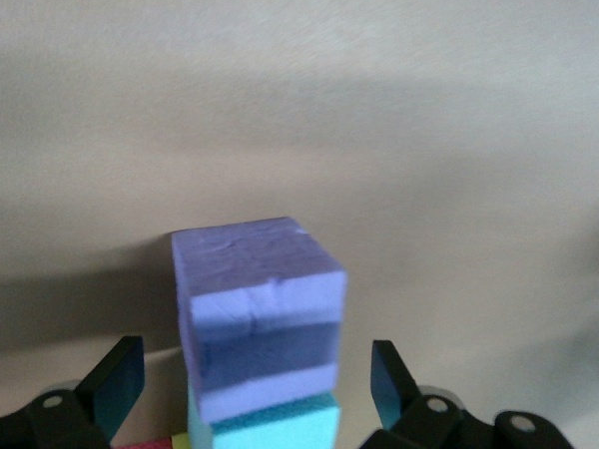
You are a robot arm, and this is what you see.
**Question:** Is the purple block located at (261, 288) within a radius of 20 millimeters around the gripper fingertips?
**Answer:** No

